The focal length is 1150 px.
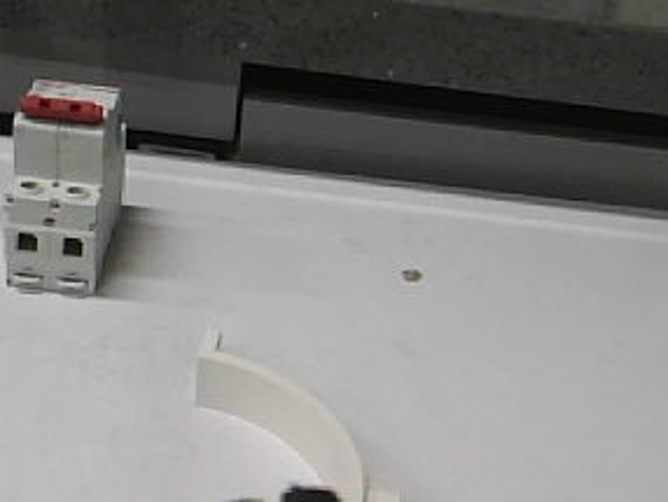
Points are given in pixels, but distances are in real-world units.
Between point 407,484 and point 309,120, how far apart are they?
0.228m

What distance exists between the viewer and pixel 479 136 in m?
0.561

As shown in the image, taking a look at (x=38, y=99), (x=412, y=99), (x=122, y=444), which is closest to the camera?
(x=122, y=444)

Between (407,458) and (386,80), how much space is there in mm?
227

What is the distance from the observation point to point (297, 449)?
0.388m

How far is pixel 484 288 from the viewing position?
19.71 inches

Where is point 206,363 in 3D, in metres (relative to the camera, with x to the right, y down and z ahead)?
(-0.044, 0.039, 0.395)

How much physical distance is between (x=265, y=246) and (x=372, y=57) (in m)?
0.101

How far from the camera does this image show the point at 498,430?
16.33 inches

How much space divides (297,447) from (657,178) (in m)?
0.271

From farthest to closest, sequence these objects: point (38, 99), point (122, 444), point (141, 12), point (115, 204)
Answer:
point (141, 12)
point (115, 204)
point (38, 99)
point (122, 444)

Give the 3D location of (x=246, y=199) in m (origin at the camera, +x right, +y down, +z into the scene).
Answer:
(-0.042, -0.024, 0.544)

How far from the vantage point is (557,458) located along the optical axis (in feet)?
1.332

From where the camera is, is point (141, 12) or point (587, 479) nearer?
point (587, 479)

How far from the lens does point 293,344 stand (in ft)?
1.455

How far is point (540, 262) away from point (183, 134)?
18.2 centimetres

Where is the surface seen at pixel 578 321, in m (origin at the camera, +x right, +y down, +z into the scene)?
(0.102, 0.029, 0.488)

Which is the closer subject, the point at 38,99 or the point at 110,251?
the point at 38,99

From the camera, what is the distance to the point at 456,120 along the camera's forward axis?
1.833 feet

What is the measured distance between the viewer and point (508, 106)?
0.564 metres

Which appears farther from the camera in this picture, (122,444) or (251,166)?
(251,166)

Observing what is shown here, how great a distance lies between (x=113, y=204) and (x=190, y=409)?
0.392 ft

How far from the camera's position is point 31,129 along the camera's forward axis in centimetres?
43.3
